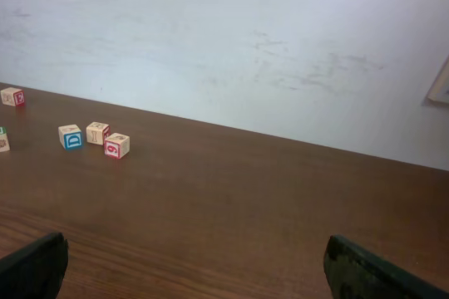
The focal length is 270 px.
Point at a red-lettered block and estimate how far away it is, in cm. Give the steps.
Pixel: (116, 144)
Edge pixels: (104, 145), (129, 145)
Size in pixels = 129 - 104 = 25 px
True size ~ 4.1 cm
Distance from the camera = focal length * true size / size in pixels = 270 * 4.1 / 25 = 44.3 cm
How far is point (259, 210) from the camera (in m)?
0.39
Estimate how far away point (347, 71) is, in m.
0.54
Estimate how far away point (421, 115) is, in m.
0.55
